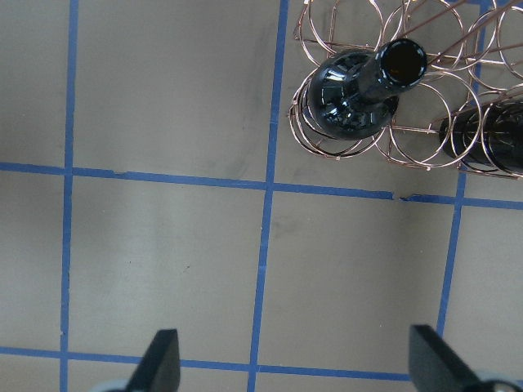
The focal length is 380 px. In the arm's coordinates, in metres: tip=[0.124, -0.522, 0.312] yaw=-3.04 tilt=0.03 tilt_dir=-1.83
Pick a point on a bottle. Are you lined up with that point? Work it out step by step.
Bottle: at (353, 91)
Spot straight below the gripper: (271, 227)
Gap right in the picture: about 0.054 m
Gap up in the picture: about 0.123 m
Picture right, in the arm's axes = (cos(yaw), sin(yaw)) = (cos(-3.04), sin(-3.04)) = (-0.995, -0.101)
Picture up, in the arm's axes = (-sin(yaw), cos(yaw)) = (0.101, -0.995)
Move = gap right * picture right + gap up * picture up = 0.054 * (-0.995, -0.101) + 0.123 * (0.101, -0.995) = (-0.041, -0.128) m
Goal = tip + move = (0.124, -0.522) + (-0.041, -0.128) = (0.083, -0.650) m
Distance to move = sqrt((-0.041)^2 + (-0.128)^2) = 0.134 m
Lined up (within 0.02 m)? 0.134 >= 0.02, so no
